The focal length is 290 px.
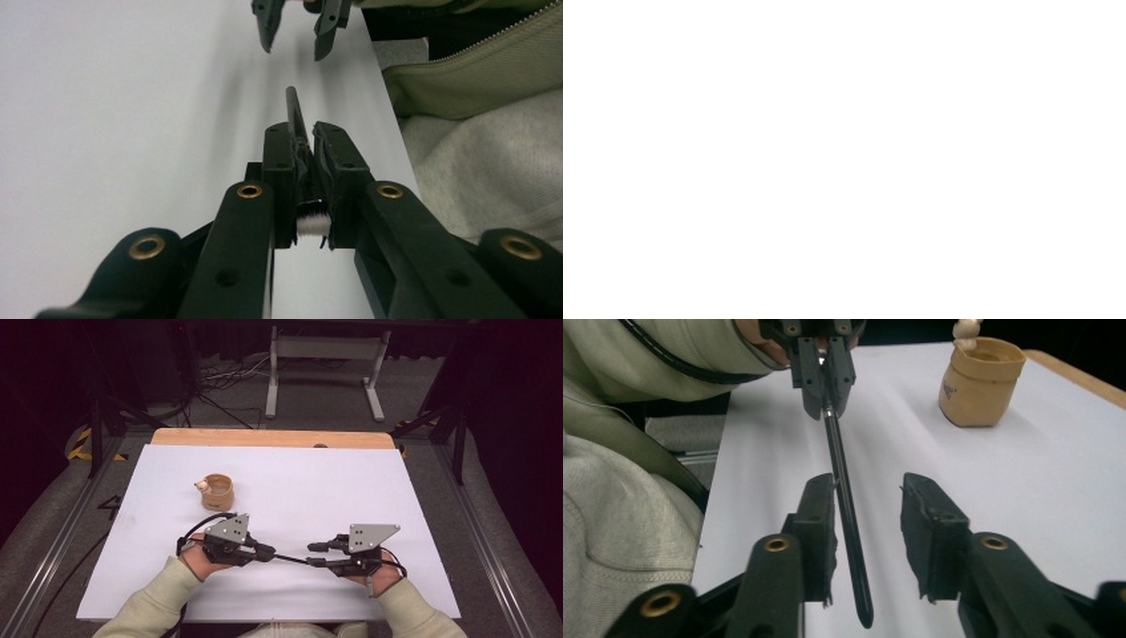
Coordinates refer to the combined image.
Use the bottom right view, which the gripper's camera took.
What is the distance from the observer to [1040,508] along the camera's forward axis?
242 millimetres

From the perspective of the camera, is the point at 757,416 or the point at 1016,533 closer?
the point at 1016,533

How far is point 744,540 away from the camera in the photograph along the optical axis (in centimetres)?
21.4

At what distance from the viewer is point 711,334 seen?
0.265 metres

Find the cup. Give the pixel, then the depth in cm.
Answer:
(980,382), 29.3 cm

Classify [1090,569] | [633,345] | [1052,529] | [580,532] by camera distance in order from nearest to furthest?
[580,532] → [1090,569] → [1052,529] → [633,345]

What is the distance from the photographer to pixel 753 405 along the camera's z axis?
35.7 cm

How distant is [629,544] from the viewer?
21.7 centimetres

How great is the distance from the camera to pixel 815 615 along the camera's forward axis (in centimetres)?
17.4

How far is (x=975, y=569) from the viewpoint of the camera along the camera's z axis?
0.212 ft

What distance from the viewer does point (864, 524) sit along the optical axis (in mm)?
226

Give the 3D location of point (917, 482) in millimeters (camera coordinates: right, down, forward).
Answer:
(23, 1, 93)

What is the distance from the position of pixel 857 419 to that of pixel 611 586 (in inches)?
10.48

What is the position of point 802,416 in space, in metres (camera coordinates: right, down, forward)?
(-0.049, -0.073, 0.340)

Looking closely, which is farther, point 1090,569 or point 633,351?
point 633,351

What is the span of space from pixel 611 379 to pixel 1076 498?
1.576ft

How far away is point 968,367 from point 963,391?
2.5 cm

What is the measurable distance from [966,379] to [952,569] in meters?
0.276
